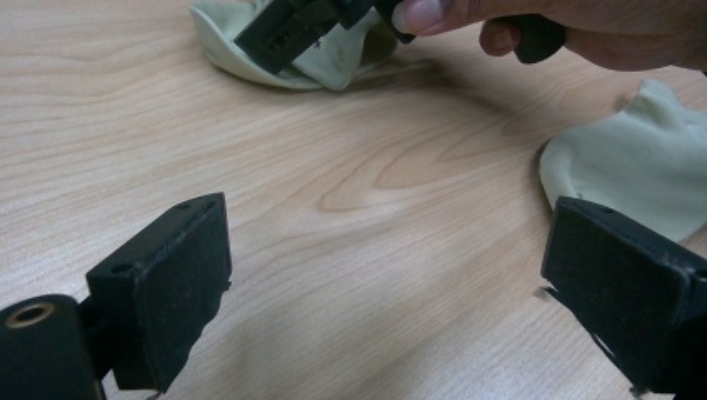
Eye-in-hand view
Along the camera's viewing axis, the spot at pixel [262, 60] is 16.4 cm out.
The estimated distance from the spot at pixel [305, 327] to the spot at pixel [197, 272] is 5.2 cm.
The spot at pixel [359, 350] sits 11.6 cm from the camera.
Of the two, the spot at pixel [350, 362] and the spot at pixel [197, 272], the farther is the spot at pixel [350, 362].
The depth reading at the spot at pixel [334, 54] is 19.0 cm.
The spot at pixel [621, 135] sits 22.0 cm from the camera.
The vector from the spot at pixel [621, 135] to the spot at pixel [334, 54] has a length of 18.1 cm.
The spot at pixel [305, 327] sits 11.7 cm from the camera.
